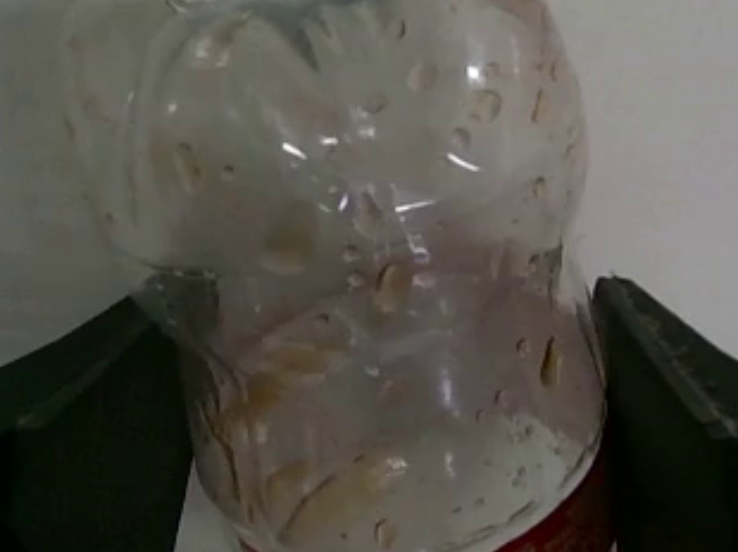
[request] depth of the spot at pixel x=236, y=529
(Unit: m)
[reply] 0.121 metres
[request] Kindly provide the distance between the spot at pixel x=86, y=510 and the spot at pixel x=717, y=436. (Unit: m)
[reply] 0.064 metres
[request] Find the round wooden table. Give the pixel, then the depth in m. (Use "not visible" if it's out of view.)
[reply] not visible
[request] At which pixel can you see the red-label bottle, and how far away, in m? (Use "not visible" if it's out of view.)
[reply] x=370, y=300, 0.110 metres
